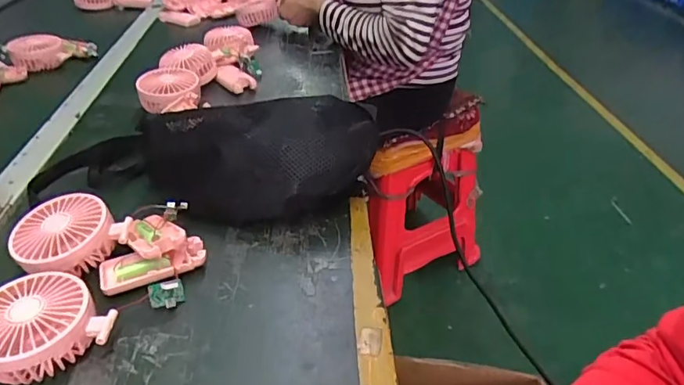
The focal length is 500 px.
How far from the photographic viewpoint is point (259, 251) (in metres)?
0.502

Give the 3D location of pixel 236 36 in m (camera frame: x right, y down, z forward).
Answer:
(-0.178, -0.264, 0.840)

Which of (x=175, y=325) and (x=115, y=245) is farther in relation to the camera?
(x=115, y=245)

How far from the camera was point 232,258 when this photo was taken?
0.495 meters

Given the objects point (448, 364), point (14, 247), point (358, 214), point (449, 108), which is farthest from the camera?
point (449, 108)

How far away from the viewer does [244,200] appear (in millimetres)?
515

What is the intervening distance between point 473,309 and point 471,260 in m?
0.138

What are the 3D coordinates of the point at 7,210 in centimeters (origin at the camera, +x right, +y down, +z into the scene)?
(-36.6, 2.0, 54.3)

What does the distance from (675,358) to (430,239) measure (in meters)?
0.974

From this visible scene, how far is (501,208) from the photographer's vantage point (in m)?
1.621

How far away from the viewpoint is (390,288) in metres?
1.252

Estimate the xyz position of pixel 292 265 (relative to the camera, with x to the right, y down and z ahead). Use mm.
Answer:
(-48, 71, 484)

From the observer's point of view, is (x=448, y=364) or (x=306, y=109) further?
(x=448, y=364)

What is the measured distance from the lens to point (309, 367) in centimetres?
39.0

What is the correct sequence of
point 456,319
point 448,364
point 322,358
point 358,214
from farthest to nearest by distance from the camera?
1. point 456,319
2. point 448,364
3. point 358,214
4. point 322,358

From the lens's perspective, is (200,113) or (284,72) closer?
(200,113)

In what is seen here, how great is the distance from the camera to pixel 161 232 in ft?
1.583

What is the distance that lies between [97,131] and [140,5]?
0.555m

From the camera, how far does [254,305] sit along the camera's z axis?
1.450ft

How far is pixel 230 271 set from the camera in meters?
0.480

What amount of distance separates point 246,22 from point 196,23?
10.2 centimetres

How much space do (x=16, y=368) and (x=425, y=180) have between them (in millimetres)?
947

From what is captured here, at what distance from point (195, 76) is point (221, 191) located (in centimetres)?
28.5
